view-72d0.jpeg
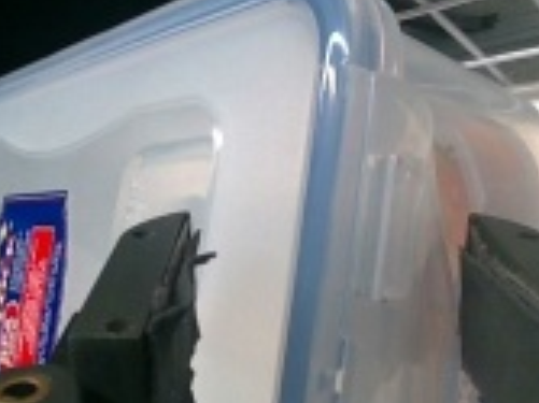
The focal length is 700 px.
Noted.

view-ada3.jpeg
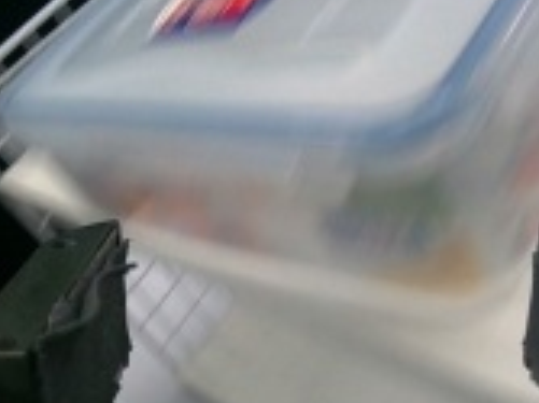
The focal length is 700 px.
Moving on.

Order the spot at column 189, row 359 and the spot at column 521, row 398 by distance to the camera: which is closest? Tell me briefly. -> The spot at column 521, row 398, it seems.
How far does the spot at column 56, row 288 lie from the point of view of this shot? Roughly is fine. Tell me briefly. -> Around 81 mm.
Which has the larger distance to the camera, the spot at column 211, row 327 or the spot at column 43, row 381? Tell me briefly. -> The spot at column 211, row 327 is more distant.
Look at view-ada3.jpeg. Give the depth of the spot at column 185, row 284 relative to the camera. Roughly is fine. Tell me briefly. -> The depth is 554 mm.
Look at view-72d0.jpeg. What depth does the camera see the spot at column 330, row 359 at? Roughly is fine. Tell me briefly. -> About 89 mm from the camera.
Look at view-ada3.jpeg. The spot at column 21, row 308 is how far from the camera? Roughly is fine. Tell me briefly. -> The spot at column 21, row 308 sits about 77 mm away.
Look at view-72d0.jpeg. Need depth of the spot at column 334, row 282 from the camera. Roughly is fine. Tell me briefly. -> 89 mm from the camera.
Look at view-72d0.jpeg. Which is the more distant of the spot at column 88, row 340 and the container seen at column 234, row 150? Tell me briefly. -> The farther one is the container seen at column 234, row 150.
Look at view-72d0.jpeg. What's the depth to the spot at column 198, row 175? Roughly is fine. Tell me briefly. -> Depth: 138 mm.
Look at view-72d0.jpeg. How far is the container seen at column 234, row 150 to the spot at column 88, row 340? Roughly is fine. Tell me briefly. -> Roughly 61 mm in a straight line.
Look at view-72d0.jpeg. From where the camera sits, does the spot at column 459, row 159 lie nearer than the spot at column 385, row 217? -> no
